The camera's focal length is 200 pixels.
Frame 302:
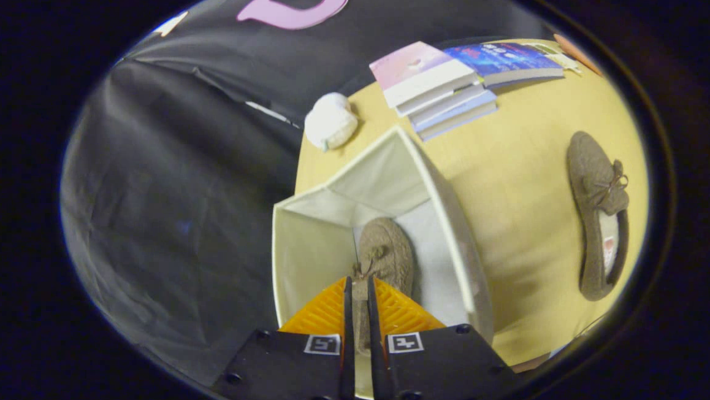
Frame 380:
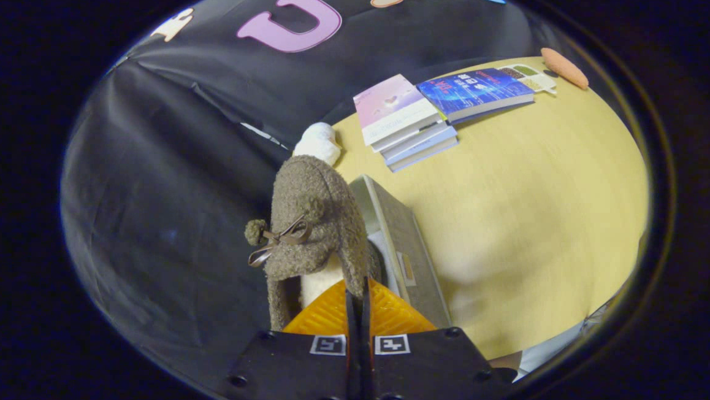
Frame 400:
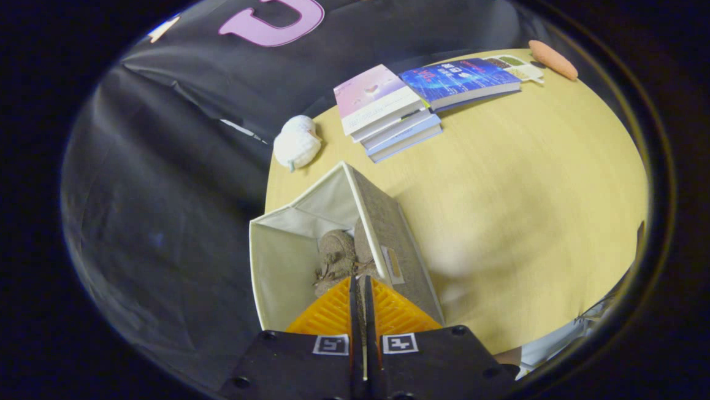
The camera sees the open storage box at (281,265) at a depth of 308 millimetres.
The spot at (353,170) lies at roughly 225 millimetres from the camera.
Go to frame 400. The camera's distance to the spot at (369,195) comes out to 224 millimetres.
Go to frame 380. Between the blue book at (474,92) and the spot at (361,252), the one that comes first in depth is the spot at (361,252).
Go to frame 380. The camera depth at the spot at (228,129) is 629 millimetres.
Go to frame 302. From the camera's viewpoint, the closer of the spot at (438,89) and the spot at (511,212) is the spot at (511,212).
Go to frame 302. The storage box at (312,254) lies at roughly 268 millimetres from the camera.
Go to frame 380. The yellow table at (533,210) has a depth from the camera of 235 millimetres.
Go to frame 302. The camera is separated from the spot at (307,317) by 87 millimetres.
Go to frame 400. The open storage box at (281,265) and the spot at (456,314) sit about 299 millimetres from each other.
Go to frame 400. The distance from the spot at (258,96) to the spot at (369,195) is 715 millimetres.
